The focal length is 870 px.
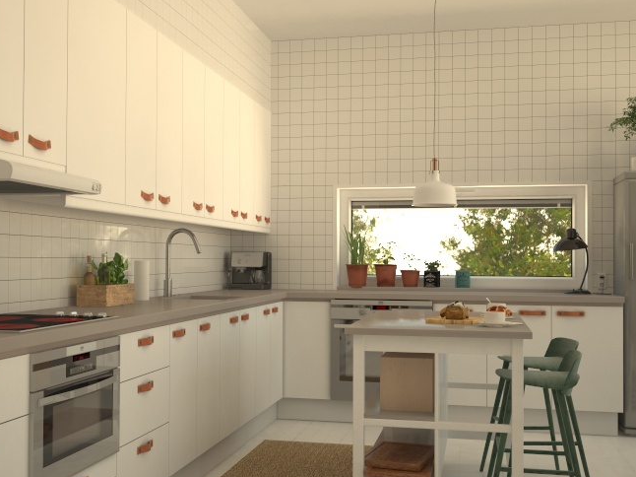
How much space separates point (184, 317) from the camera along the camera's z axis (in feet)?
13.7

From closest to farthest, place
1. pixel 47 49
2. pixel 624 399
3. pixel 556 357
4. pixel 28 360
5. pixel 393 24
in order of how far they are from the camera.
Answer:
pixel 28 360
pixel 47 49
pixel 556 357
pixel 624 399
pixel 393 24

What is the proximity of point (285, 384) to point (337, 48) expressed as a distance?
262 cm

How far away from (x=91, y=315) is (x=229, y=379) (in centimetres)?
170

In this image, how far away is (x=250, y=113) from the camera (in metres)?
6.28

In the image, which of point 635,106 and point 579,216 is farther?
point 579,216

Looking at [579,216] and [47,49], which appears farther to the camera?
[579,216]

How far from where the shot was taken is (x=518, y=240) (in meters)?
6.75

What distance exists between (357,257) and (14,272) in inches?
139

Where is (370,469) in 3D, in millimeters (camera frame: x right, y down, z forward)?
(231, 1021, 3881)

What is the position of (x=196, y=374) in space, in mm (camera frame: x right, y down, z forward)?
(-608, 681, 4327)

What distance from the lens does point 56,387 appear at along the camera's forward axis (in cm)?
283

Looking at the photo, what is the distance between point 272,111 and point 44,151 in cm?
382

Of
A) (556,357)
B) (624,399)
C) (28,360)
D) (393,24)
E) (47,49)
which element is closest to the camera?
(28,360)

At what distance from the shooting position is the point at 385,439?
4694mm

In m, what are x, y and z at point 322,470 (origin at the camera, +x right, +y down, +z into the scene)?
(0.02, 1.26, 4.77)

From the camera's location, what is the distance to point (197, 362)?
4.34m

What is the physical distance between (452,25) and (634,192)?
70.2 inches

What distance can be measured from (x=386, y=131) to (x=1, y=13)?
4157mm

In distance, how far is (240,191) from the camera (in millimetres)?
6011

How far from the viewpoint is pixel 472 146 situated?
6651 mm

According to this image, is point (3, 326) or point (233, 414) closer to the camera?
point (3, 326)

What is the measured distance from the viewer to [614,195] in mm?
6388
